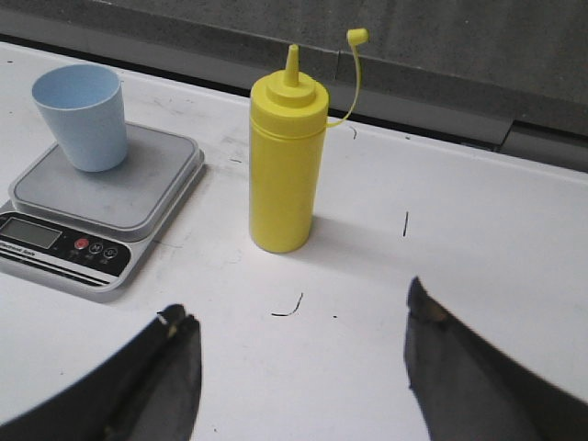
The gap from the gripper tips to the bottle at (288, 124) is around 23.8 cm.
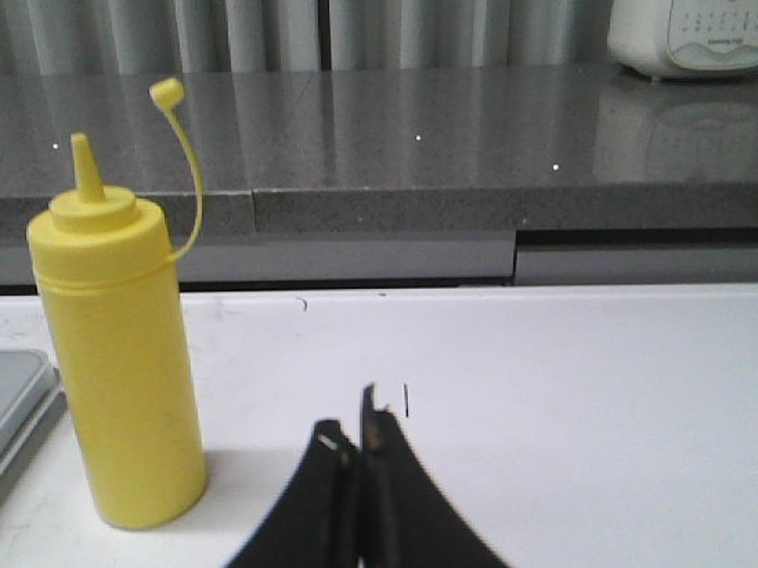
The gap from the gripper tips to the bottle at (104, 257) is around 22.0 cm.
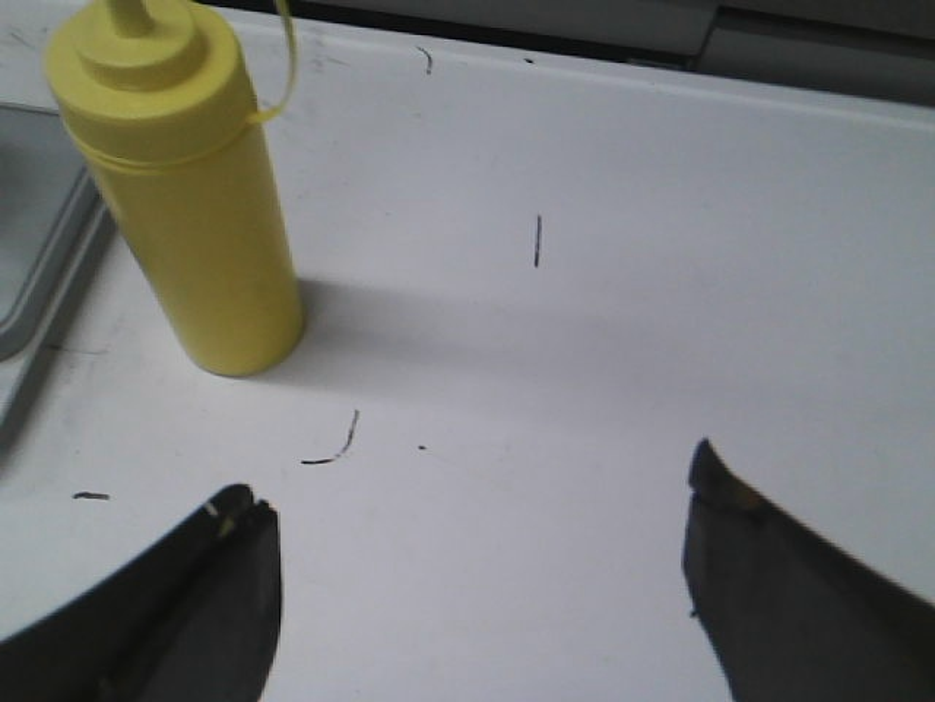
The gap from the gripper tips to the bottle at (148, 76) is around 18.3 cm.
